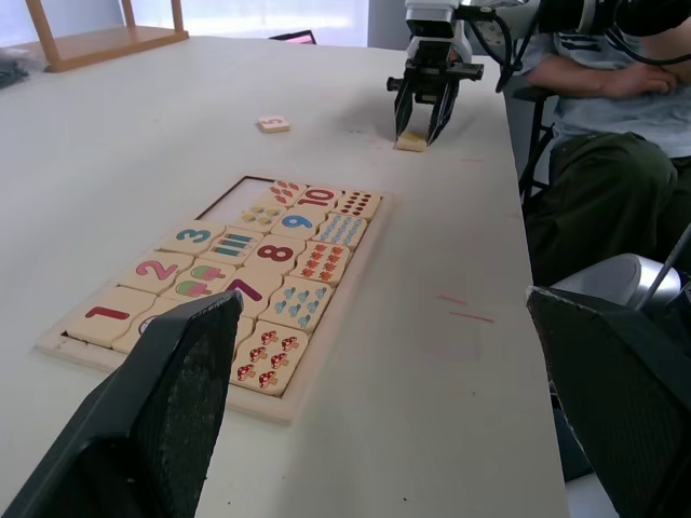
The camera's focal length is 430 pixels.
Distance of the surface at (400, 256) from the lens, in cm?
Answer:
Approximately 26.0 cm
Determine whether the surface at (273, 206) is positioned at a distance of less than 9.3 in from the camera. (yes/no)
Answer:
No
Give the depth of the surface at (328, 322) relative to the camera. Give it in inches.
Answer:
Approximately 8.2 in
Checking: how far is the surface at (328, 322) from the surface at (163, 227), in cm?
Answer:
Approximately 13.9 cm
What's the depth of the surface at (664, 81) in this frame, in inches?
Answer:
Approximately 36.8 in
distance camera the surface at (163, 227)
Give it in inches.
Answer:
Approximately 10.9 in
